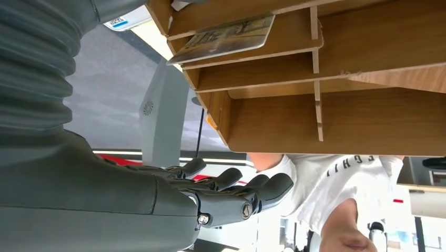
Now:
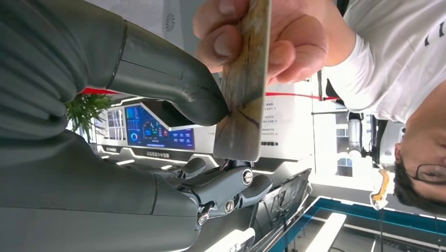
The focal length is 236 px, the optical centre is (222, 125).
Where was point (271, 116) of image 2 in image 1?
hidden
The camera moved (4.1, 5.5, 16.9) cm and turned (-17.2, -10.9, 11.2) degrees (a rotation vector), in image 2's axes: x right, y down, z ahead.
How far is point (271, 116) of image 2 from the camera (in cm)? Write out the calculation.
Match in image 1: hidden, so can't triangulate
Estimated depth ≈ 375.9 cm
